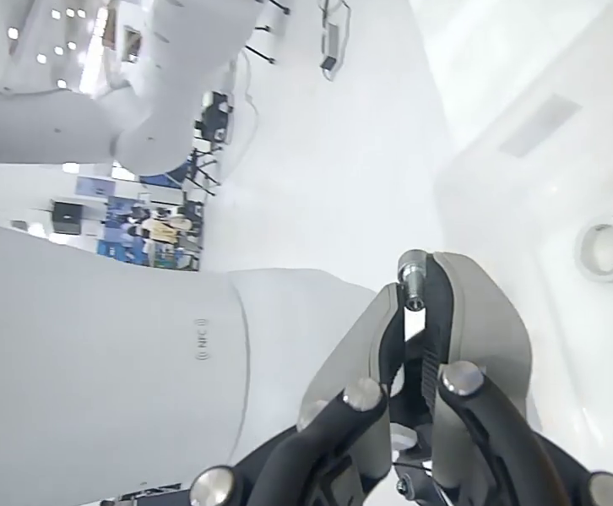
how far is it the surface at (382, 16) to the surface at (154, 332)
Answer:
~1977 mm.
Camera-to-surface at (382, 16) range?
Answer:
~1897 mm.
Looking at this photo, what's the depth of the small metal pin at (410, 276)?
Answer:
~121 mm.
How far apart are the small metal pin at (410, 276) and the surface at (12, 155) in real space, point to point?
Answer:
~529 mm.
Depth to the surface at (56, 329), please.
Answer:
~344 mm.
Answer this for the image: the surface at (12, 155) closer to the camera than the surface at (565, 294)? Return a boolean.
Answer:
False
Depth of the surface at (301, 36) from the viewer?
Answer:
~2692 mm.
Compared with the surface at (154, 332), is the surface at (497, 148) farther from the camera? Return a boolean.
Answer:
False
